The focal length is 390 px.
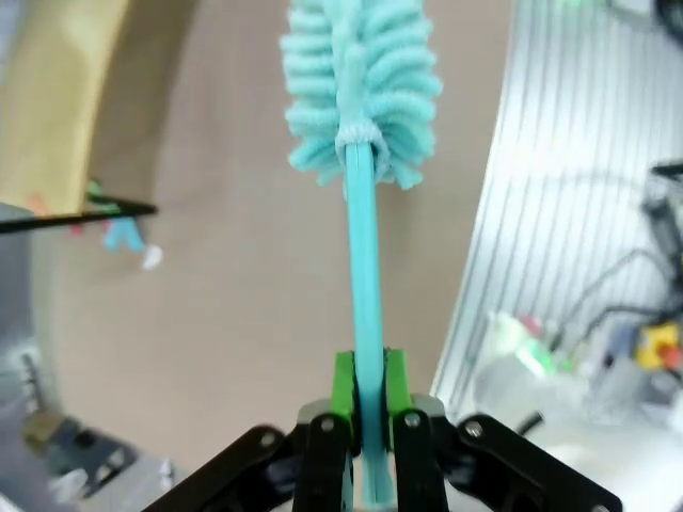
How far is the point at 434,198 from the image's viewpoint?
43.6cm

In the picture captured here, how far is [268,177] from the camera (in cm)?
44.7

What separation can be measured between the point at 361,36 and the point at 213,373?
0.472m

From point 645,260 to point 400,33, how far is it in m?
0.665

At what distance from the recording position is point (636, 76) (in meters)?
0.502

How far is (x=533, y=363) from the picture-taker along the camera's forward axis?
0.531 meters

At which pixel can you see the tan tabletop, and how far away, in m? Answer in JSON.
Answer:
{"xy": [234, 299], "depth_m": 0.474}

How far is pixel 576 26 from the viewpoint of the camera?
503 millimetres

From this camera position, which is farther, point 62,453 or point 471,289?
point 62,453

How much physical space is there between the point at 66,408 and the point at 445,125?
762 millimetres

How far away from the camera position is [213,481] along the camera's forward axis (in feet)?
0.271

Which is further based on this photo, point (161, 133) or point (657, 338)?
point (657, 338)

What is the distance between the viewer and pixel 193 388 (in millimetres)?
502

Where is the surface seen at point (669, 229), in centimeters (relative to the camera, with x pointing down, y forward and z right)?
(-5.8, 50.5, 56.1)

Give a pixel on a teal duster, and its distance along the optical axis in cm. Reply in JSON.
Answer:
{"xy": [361, 85], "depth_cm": 13.0}

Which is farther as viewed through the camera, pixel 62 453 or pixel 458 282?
pixel 62 453

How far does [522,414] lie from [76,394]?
0.704m

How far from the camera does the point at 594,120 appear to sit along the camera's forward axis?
1.729ft

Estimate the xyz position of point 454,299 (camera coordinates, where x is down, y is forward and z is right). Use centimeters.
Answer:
(4.3, 45.3, 12.9)
